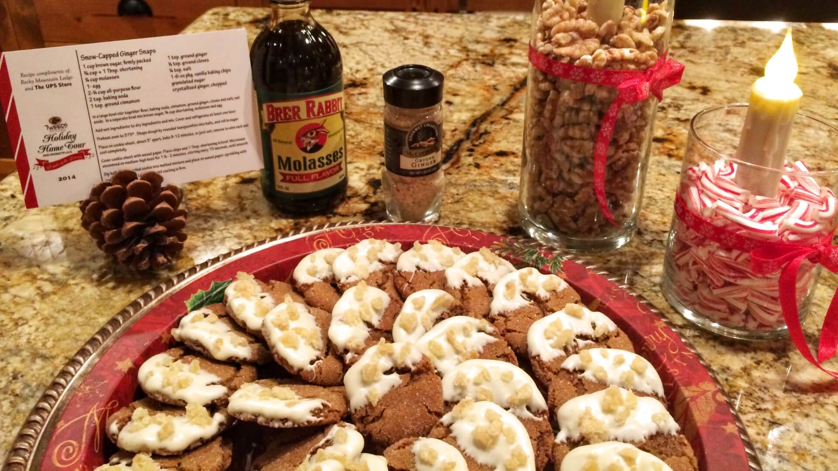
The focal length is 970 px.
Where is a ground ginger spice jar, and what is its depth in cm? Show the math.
Location: (413, 143)
Edges: (413, 64), (413, 220)
Size in pixels = 220 - 64 = 156 px
True size ≈ 10.7 cm
Distance = focal length · true size / size in pixels = 970 · 10.7 / 156 = 66.5 cm
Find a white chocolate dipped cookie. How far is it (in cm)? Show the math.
Location: (163, 427)
Edges: (105, 428), (230, 423)
Size in pixels = √((230 - 105)² + (428 - 423)²) = 125 px
True size ≈ 6.5 cm
Distance = focal length · true size / size in pixels = 970 · 6.5 / 125 = 50.4 cm
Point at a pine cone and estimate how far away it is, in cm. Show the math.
Location: (136, 219)
Edges: (91, 193), (183, 246)
Size in pixels = √((183 - 91)² + (246 - 193)²) = 106 px
True size ≈ 7.1 cm
Distance = focal length · true size / size in pixels = 970 · 7.1 / 106 = 65.0 cm
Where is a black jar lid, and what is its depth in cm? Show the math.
Location: (413, 86)
Edges: (384, 87), (441, 86)
Size in pixels = √((441 - 384)² + (87 - 86)²) = 57 px
True size ≈ 3.8 cm
Distance = focal length · true size / size in pixels = 970 · 3.8 / 57 = 64.7 cm
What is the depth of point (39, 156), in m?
0.647
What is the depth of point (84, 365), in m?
0.554
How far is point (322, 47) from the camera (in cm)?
66.3
